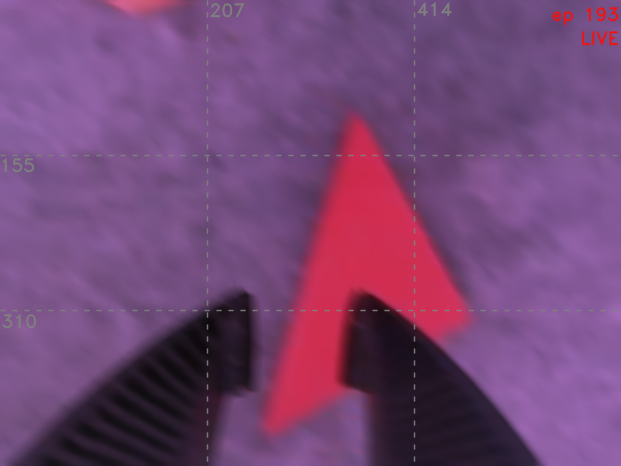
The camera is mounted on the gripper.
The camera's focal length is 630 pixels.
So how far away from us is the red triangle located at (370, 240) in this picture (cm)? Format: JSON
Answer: {"estimate_cm": 18}
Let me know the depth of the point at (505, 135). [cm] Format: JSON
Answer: {"estimate_cm": 18}
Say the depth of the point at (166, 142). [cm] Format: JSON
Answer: {"estimate_cm": 17}
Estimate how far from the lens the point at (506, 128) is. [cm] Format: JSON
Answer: {"estimate_cm": 18}
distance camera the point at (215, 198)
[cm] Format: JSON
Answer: {"estimate_cm": 17}
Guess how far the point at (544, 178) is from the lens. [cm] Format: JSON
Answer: {"estimate_cm": 18}
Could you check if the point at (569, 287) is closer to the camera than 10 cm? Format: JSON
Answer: {"estimate": false}
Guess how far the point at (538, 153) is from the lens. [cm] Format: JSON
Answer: {"estimate_cm": 18}
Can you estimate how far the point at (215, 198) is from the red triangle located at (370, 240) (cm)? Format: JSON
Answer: {"estimate_cm": 4}
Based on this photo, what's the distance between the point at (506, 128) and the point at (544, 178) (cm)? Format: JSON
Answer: {"estimate_cm": 2}
